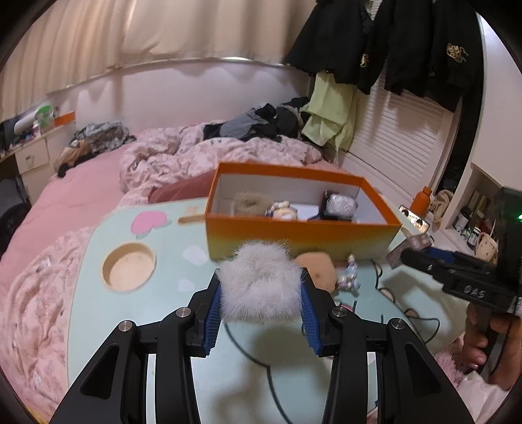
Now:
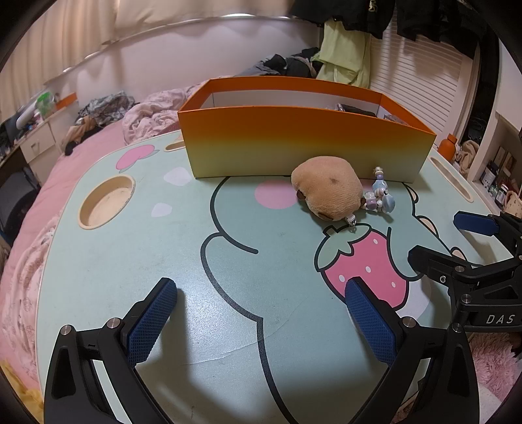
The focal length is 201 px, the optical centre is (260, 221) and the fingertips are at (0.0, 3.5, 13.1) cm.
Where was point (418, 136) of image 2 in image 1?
[386, 230]
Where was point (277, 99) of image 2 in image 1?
[274, 186]
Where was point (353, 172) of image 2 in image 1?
[331, 266]
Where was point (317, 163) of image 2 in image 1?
[307, 261]
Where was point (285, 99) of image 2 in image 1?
[281, 186]
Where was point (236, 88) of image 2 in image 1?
[240, 173]
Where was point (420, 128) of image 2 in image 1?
[388, 222]
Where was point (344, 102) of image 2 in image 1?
[330, 188]
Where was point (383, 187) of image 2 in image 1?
[353, 273]
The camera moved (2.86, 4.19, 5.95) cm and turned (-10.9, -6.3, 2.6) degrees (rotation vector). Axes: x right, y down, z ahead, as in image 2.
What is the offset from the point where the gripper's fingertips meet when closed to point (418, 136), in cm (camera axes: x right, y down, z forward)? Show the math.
Same point in image 1: (386, 230)
Lens distortion: too large to triangulate
Depth: about 12.8 cm
Right of the camera: about 14.4 cm
Down from the camera: about -7.7 cm
Offset = (right, down, depth) - fingertips = (14.4, -7.7, 12.8) - (0.0, 3.5, 13.1) = (14.4, -11.2, -0.3) cm
Between the fingers? no
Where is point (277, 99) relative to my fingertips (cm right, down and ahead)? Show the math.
Same point in image 1: (274, 186)
Lens distortion: too large to triangulate
Depth: about 22.1 cm
Right of the camera: about 2.1 cm
Down from the camera: about -15.4 cm
Offset = (right, down, depth) - fingertips = (2.1, -15.4, 22.1) - (0.0, 3.5, 13.1) = (2.1, -18.9, 9.0) cm
Between the fingers? no
